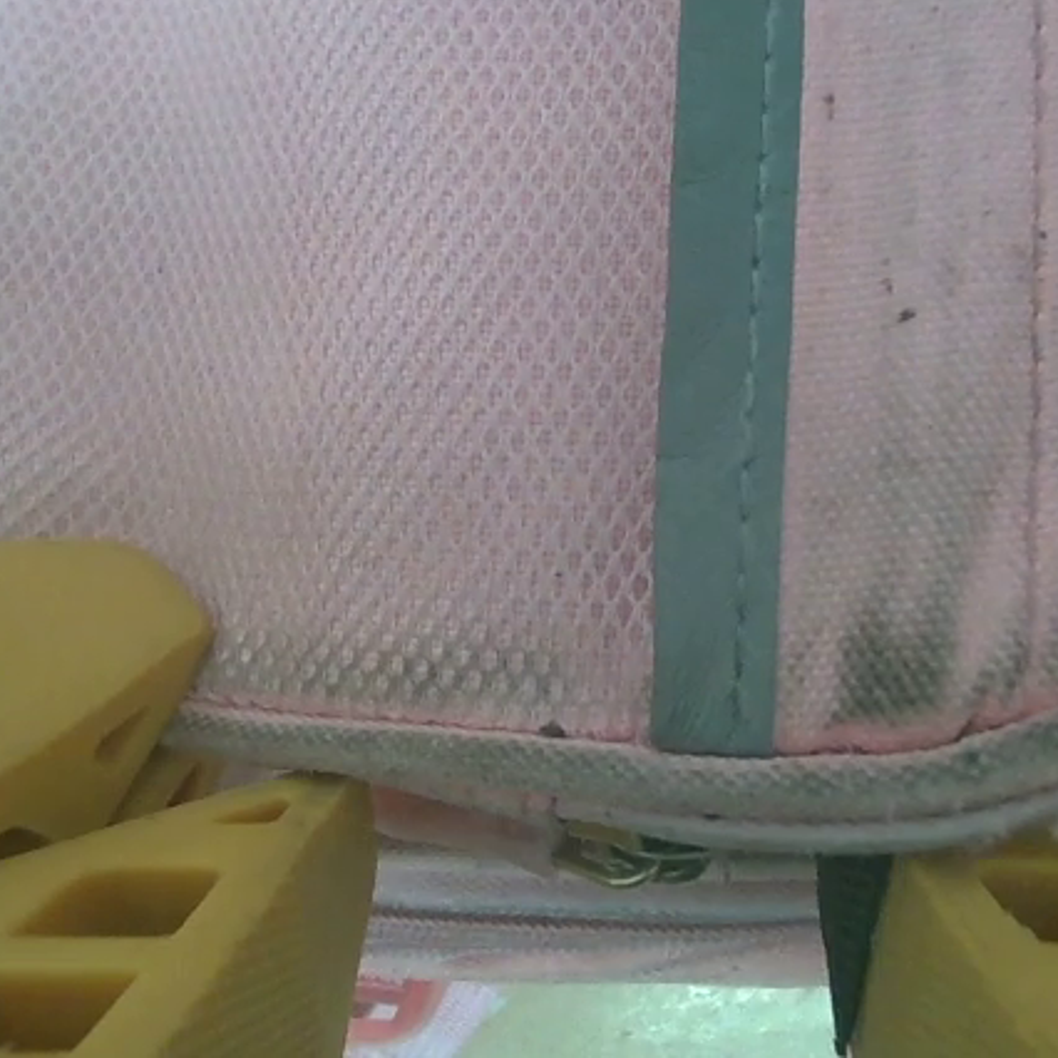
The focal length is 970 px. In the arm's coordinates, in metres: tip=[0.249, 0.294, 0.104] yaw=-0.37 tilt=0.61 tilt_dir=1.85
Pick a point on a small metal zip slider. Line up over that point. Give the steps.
Small metal zip slider: pixel (639, 850)
Spot straight below the gripper: (615, 828)
Error right in the image ≈ 0.007 m
Error up in the image ≈ 0.002 m
Image right, in the arm's axes = (cos(yaw), sin(yaw)) = (cos(-0.37), sin(-0.37)) = (0.932, -0.362)
Image up, in the arm's axes = (-sin(yaw), cos(yaw)) = (0.362, 0.932)
Move = error right · image right + error up · image up = 0.007 · (0.932, -0.362) + 0.002 · (0.362, 0.932) = (0.007, -0.001) m
New position = tip + move = (0.249, 0.294) + (0.007, -0.001) = (0.256, 0.293) m
Length of the move = √(0.007² + (-0.001)²) = 0.007 m
Already lined up (within 0.02 m)? 0.007 < 0.02, so yes
